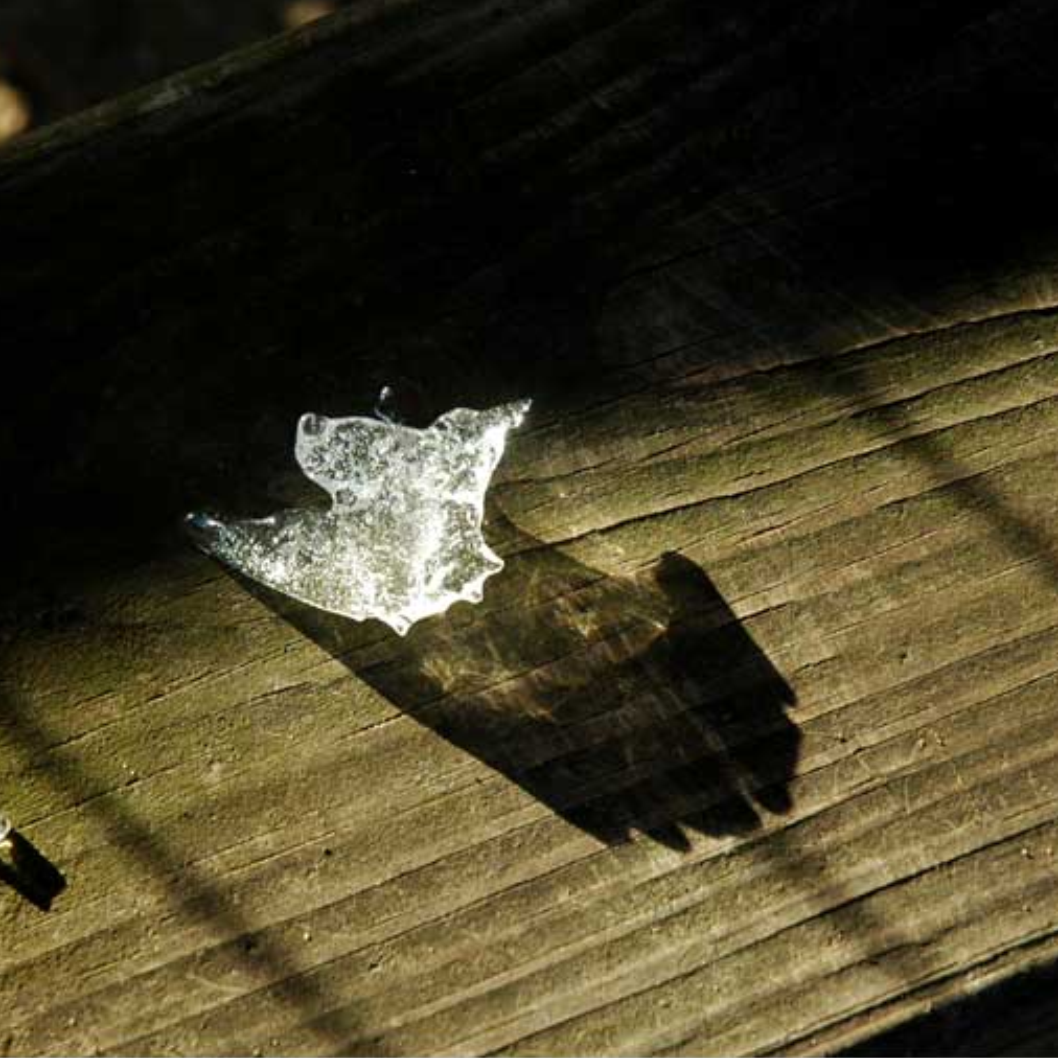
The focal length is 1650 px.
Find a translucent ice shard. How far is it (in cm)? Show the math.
Location: (381, 517)
Edge pixels: (235, 567), (523, 417)
Span in the image = sqrt((523 - 235)^2 + (567 - 417)^2) = 325 px
Physical span: about 3.2 cm
Depth = focal length * physical span / span in the image = 1650 * 3.2 / 325 = 16.2 cm
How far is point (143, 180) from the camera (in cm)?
16.7
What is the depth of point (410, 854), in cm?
16.0
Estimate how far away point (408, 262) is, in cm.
16.5
